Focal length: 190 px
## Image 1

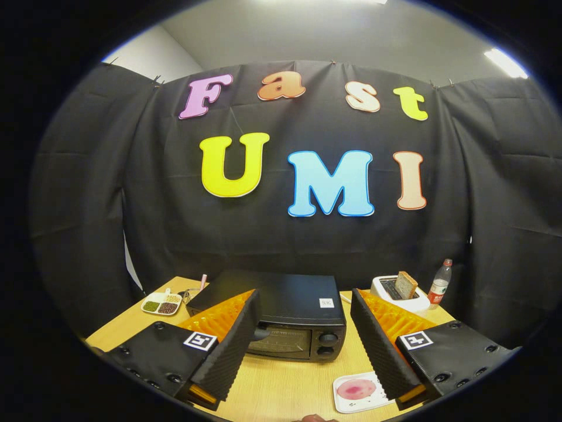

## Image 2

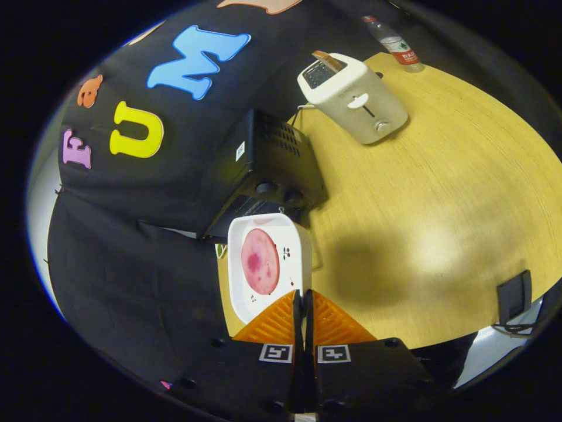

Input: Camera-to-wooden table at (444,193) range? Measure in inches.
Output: 7.6in
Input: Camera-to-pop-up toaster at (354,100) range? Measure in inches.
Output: 8.7in
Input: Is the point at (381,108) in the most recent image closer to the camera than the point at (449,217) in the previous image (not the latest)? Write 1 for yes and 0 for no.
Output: 1
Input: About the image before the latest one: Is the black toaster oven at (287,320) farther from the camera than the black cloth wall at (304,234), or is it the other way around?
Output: The black cloth wall
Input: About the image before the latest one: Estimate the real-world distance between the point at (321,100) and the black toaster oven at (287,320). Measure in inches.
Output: 36.7in
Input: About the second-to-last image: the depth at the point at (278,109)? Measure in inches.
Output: 28.6in
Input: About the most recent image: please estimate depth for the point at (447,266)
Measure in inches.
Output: 6.2in
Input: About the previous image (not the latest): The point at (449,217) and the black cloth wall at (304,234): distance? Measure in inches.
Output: 27.8in
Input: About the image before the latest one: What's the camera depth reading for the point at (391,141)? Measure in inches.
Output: 26.9in
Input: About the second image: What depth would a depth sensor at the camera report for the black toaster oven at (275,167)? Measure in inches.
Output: 12.0in
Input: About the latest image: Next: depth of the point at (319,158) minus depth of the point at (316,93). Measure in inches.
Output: 8.3in
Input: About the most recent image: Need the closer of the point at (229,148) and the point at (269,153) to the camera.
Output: The point at (269,153)
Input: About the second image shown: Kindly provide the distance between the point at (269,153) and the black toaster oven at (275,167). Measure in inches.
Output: 1.5in
